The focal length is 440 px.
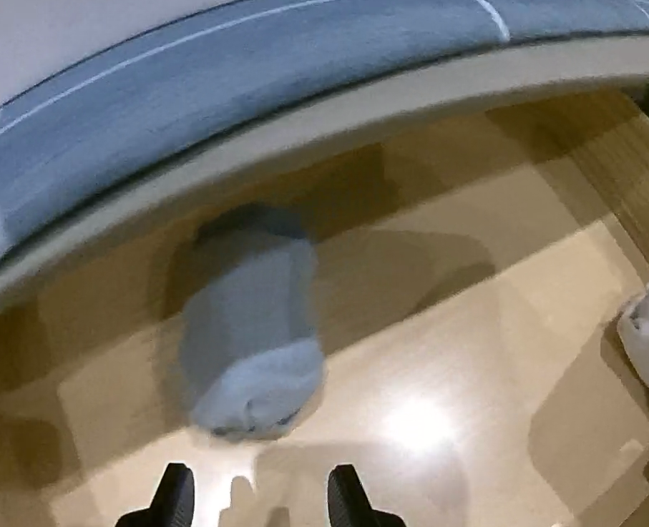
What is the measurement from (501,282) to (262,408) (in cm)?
14.1

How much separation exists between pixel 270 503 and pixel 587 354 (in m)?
0.18

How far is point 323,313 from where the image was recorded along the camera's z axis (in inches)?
8.13

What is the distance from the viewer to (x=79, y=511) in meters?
0.15

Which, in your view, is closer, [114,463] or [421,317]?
[114,463]

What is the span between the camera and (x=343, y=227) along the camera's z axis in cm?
23.2

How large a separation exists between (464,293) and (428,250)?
0.03 m

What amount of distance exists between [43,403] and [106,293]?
6.6 cm

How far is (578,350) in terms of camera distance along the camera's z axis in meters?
0.20

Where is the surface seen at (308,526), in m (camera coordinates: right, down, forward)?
(-0.004, 0.108, 0.158)

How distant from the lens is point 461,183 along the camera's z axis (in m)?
0.25

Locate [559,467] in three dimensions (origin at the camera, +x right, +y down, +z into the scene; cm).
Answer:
(11.9, 9.0, 17.5)

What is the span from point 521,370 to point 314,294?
0.362 ft

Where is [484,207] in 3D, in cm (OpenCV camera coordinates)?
(9.3, -3.6, 24.5)

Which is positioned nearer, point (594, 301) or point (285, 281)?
point (285, 281)

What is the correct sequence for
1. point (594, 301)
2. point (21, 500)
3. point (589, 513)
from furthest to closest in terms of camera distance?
point (594, 301)
point (589, 513)
point (21, 500)

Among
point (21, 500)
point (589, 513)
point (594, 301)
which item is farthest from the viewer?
point (594, 301)

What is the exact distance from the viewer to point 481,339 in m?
0.20

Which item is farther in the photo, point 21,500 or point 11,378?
point 11,378

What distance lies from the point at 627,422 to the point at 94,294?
296mm

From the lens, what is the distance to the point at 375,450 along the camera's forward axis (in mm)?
176

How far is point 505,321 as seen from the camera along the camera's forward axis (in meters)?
0.21

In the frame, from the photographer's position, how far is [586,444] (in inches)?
7.10
